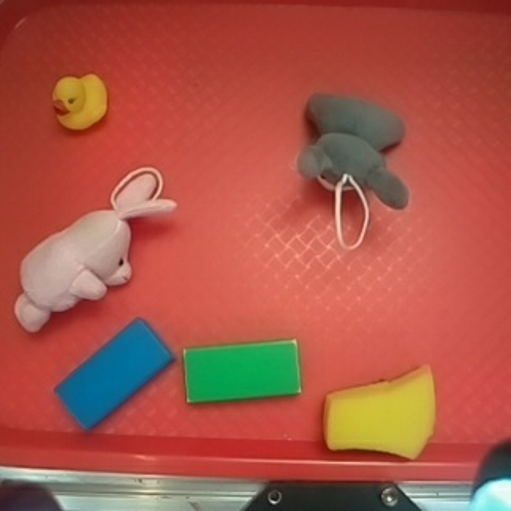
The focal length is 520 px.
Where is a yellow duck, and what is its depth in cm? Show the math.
Location: (78, 95)
Endpoints: (52, 102), (106, 102)
Apparent size = 106 - 52 = 54 px
Physical size ≈ 3.1 cm
Depth = focal length * physical size / apparent size = 520 * 3.1 / 54 = 29.9 cm
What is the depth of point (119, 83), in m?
0.316
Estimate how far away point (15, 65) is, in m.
0.318
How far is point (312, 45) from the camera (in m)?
0.318
